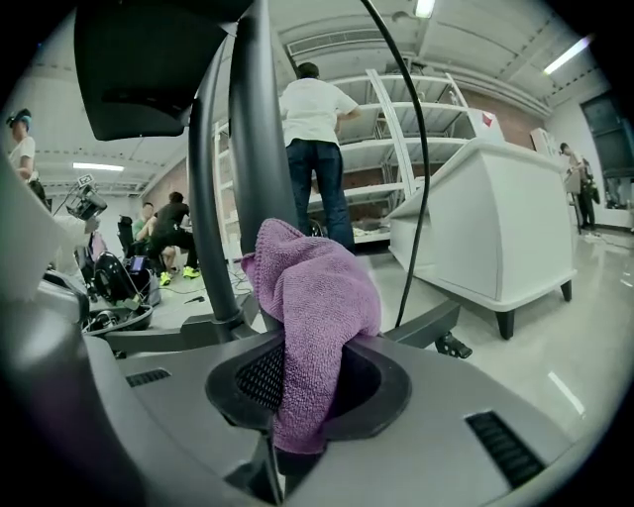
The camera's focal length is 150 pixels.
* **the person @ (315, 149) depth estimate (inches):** 29.3
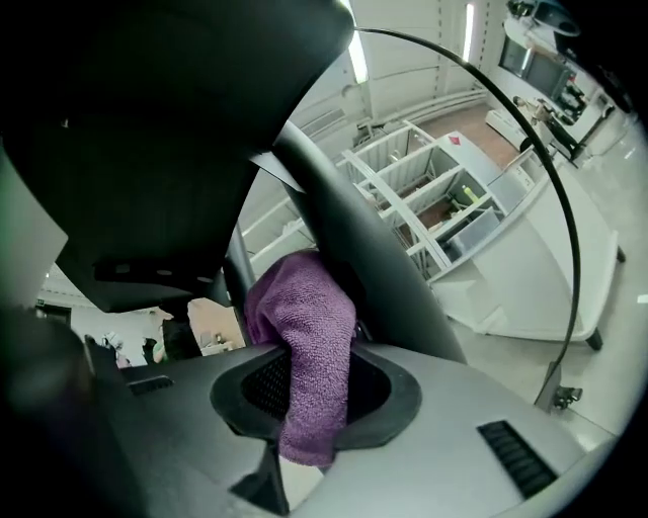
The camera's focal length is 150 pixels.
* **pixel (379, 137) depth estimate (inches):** 82.8
